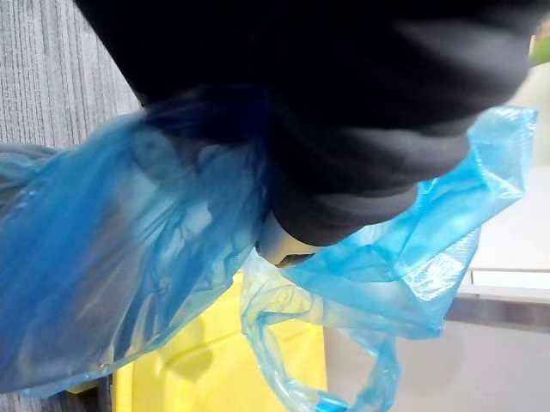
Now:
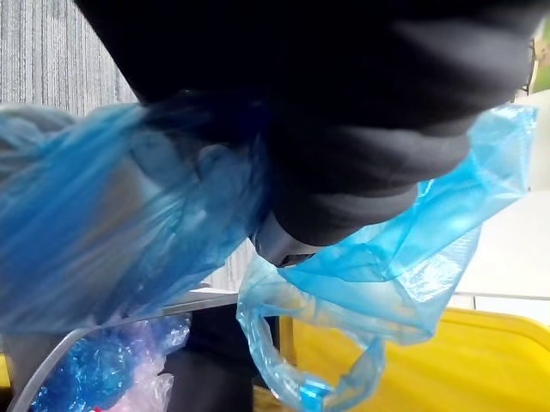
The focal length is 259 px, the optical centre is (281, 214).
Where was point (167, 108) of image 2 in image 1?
on the gripper
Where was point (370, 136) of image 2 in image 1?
on the gripper
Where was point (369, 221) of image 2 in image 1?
on the gripper
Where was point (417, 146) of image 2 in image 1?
on the gripper
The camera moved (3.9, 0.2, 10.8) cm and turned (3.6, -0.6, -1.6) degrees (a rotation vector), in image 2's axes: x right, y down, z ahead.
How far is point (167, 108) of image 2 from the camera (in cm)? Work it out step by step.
Same point in image 1: it moves with the camera, so can't triangulate
Depth ≈ 6.8 cm
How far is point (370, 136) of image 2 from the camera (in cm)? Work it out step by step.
Same point in image 1: it moves with the camera, so can't triangulate
Depth ≈ 4.7 cm
